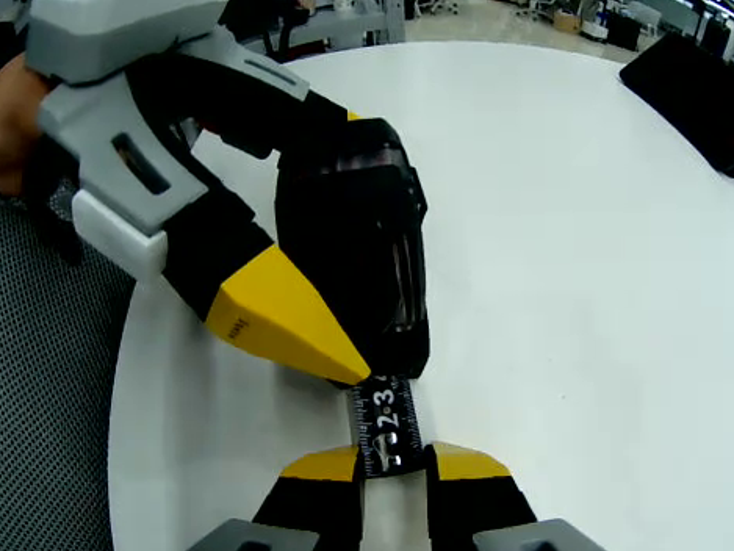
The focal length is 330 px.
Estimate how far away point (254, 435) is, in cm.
13.1
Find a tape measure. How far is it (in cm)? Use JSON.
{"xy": [392, 446], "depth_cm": 11.2}
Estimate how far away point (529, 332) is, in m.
0.148
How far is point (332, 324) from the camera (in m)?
0.091
